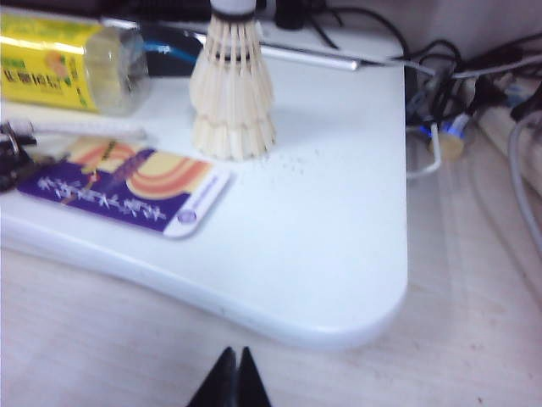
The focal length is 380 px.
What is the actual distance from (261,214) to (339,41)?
1.083 feet

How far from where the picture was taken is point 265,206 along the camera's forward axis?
0.232 meters

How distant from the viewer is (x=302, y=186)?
0.249 m

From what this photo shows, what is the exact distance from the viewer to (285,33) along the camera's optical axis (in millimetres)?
487

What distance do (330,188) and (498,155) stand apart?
25.4 cm

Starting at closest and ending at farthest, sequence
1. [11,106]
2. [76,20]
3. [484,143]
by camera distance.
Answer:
[11,106] < [484,143] < [76,20]

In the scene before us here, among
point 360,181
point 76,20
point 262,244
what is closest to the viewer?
point 262,244

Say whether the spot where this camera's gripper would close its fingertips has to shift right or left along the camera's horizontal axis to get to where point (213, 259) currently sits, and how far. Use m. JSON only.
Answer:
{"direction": "left", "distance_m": 0.023}

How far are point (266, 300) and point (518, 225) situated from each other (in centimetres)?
25.1

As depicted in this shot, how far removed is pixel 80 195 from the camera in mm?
221

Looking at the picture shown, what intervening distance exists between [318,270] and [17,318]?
0.178m

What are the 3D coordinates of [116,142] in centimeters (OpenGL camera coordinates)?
(-10.9, 4.1, -26.4)

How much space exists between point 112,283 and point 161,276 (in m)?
0.078

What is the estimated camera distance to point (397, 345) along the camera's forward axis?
0.757 ft

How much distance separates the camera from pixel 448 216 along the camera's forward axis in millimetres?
324

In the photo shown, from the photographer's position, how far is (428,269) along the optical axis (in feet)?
0.915

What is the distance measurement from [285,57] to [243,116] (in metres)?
0.194

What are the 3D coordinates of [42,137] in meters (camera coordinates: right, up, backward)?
(-0.159, 0.044, -0.265)

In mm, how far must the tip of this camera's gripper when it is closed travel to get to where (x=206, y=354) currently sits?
135

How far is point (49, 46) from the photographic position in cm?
26.6

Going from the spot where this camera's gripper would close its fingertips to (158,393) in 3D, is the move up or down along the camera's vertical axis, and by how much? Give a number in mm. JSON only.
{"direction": "down", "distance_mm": 62}

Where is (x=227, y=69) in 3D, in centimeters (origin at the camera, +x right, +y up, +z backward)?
(-3.0, 8.2, -23.9)

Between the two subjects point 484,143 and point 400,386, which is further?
point 484,143

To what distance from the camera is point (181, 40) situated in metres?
0.357

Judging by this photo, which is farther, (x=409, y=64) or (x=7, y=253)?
(x=409, y=64)

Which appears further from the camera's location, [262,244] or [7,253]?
[7,253]

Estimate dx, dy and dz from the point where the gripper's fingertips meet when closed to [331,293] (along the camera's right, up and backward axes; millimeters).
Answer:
(36, -7, -91)
